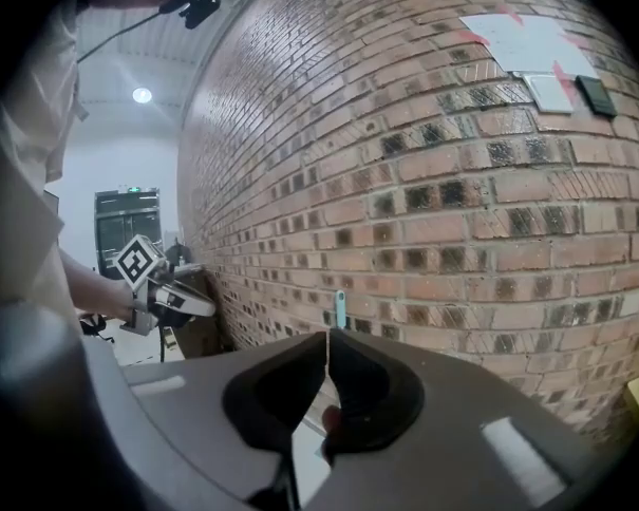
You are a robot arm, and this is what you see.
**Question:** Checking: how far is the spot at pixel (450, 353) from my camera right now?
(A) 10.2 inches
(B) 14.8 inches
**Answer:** (A)

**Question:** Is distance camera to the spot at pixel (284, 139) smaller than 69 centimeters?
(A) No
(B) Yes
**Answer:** (B)

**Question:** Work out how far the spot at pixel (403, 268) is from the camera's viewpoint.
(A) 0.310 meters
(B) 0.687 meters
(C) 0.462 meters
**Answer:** (A)

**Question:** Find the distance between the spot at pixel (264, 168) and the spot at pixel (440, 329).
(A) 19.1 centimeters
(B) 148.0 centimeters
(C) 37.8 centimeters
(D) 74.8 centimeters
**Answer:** (D)

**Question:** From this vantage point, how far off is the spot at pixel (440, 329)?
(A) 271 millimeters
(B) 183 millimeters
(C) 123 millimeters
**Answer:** (A)

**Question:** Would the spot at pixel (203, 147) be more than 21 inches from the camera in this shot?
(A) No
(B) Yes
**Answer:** (B)

